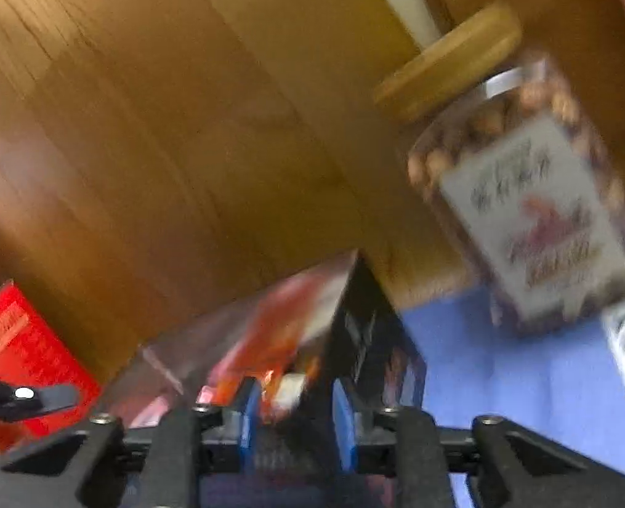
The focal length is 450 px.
Prompt: How far into the scene is the spot at pixel column 569, row 255, counting from the camera?
Response: 19.2cm

Prompt: How far is the spot at pixel column 391, row 64 from where the picture was taken?
Response: 26.6cm

Prompt: distance from the spot at pixel column 5, row 229 to the spot at pixel column 569, row 255?
Response: 49.7cm

Prompt: I'd like the distance from the camera to the spot at pixel column 225, row 52.
Response: 27.6cm

Prompt: hey which is further back, the spot at pixel column 5, row 229 or the spot at pixel column 492, row 266
Response: The spot at pixel column 5, row 229

Prompt: For the log: distance between the spot at pixel column 391, row 64 and the spot at pixel column 492, row 266?
Response: 14.0cm

Prompt: Tell me how far into the scene the spot at pixel column 270, row 229 sits, measured from the camera.
Response: 34.9cm

